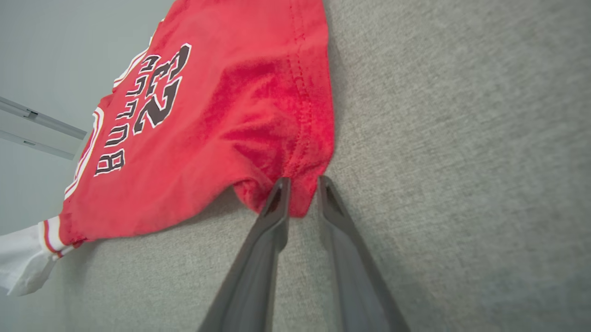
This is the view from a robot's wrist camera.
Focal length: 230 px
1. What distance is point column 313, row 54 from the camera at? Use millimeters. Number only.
100
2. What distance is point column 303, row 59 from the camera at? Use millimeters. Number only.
101
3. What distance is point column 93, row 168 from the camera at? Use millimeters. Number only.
259
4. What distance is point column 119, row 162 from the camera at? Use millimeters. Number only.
220
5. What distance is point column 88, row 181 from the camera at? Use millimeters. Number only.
254
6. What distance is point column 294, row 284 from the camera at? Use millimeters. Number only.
98
